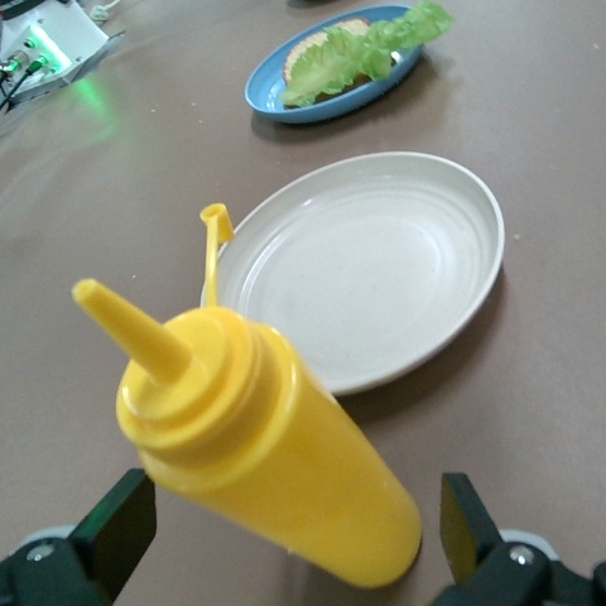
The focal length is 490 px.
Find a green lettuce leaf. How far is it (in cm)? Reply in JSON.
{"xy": [327, 68], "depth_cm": 45.8}
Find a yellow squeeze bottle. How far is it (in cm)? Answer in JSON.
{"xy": [232, 423], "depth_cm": 10.5}
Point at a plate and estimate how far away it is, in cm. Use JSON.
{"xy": [370, 259], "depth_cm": 32.7}
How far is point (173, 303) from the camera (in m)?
0.383
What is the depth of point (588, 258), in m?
0.274
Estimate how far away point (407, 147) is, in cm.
40.1
